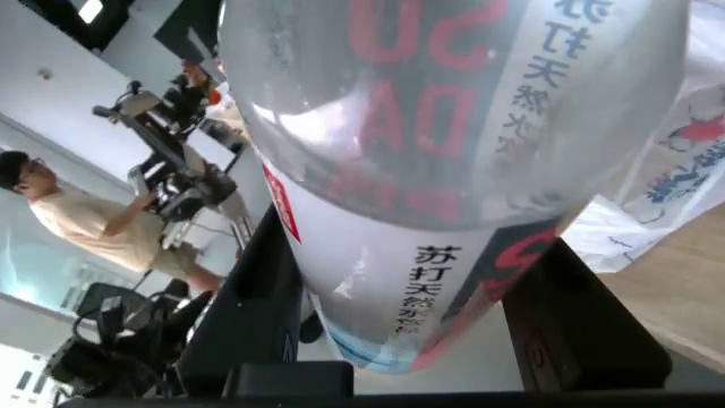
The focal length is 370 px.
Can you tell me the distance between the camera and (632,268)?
0.426 metres
